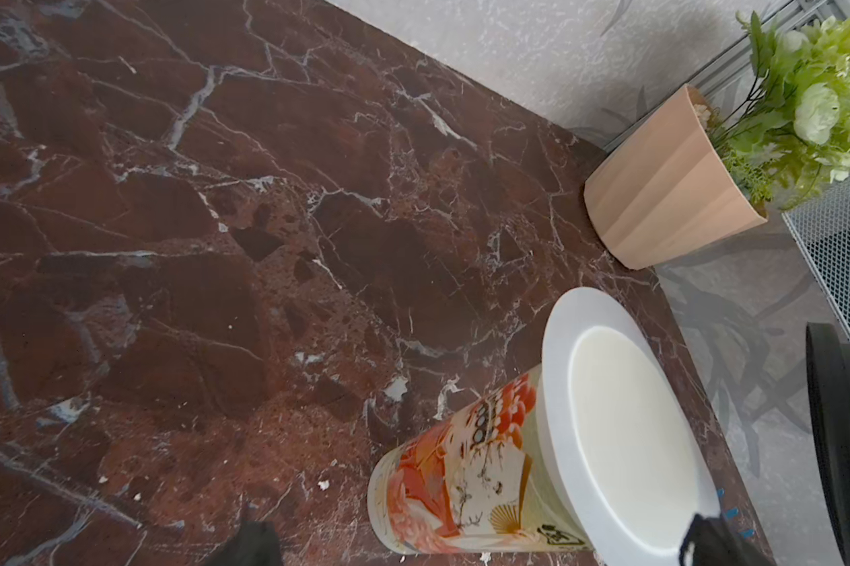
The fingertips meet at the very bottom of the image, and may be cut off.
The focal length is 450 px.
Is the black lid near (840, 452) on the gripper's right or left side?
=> right
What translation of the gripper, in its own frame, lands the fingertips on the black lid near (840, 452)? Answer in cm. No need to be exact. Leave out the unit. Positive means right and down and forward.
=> [13, 4, 6]
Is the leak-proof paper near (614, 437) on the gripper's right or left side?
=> right
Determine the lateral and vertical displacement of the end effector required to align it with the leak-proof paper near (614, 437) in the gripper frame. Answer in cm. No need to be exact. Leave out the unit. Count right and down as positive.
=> [5, 4]
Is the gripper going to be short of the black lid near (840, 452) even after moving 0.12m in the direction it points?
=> No.
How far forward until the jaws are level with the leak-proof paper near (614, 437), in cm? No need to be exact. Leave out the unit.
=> 7
